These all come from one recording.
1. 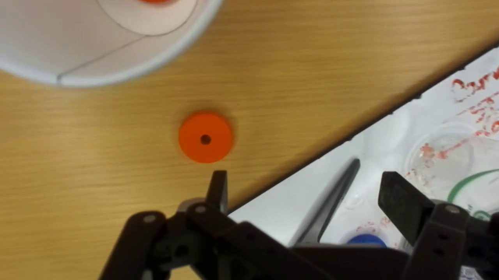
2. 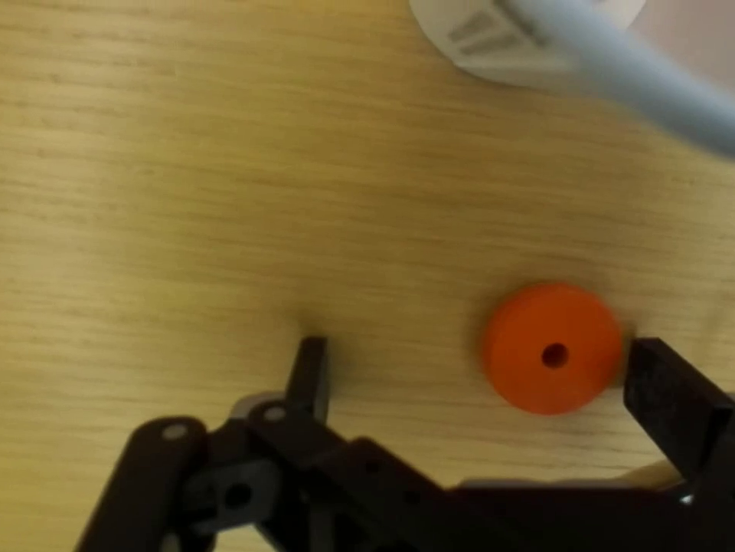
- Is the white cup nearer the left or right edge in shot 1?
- left
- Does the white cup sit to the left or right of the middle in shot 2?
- right
